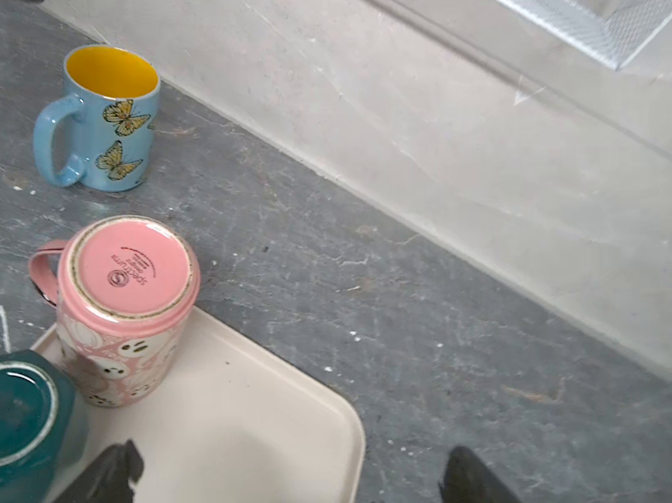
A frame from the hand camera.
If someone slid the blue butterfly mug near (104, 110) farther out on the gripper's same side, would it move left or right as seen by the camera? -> left
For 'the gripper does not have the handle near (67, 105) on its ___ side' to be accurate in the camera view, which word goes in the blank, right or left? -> right
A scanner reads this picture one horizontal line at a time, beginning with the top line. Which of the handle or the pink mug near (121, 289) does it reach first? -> the handle
